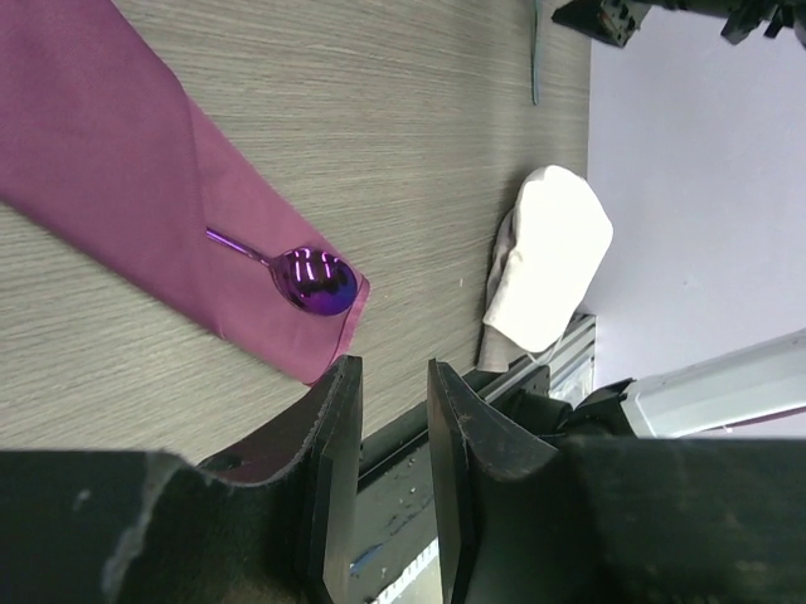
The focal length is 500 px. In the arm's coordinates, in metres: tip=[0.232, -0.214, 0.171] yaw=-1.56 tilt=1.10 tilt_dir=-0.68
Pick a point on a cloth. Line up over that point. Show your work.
Cloth: pixel (113, 160)
Where the gripper would land: (147, 317)
Error right in the image ≈ -0.022 m
Error up in the image ≈ 0.071 m
Image right, in the arm's axes = (cos(yaw), sin(yaw)) = (cos(-1.56), sin(-1.56)) = (0.011, -1.000)
Image up, in the arm's axes = (-sin(yaw), cos(yaw)) = (1.000, 0.011)
Move = error right × image right + error up × image up = -0.022 × (0.011, -1.000) + 0.071 × (1.000, 0.011) = (0.071, 0.023) m
Goal = tip + move = (0.232, -0.214) + (0.071, 0.023) = (0.303, -0.191) m
Distance to move = √(0.071² + 0.023²) = 0.075 m
Lined up already (within 0.02 m)? 0.075 ≥ 0.02, so no
